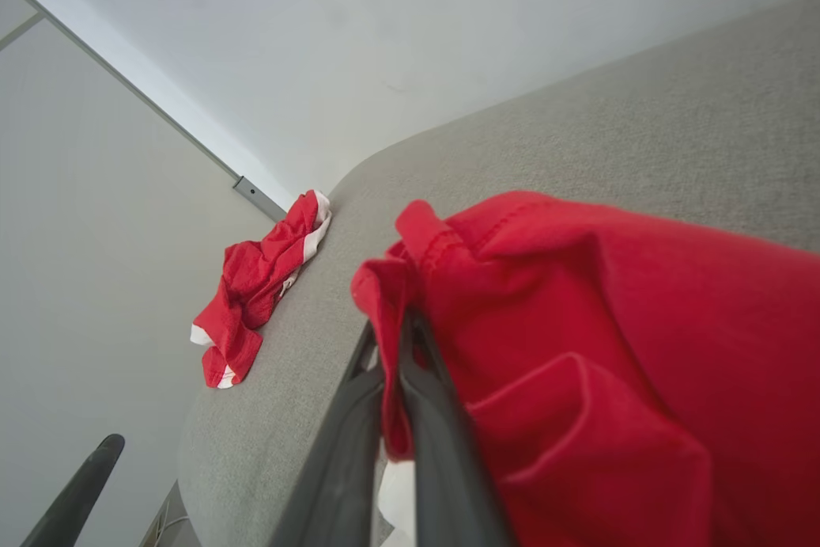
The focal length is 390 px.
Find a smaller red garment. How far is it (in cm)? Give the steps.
Pixel: (265, 262)
Endpoints: (203, 369), (303, 194)
Apparent size = sqrt((303 - 203)^2 + (369 - 194)^2) = 202 px
Physical size ≈ 23.6 cm
Distance = focal length * physical size / apparent size = 390 * 23.6 / 202 = 45.6 cm
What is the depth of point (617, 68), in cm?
29.4
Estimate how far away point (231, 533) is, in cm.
27.4
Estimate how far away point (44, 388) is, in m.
0.77
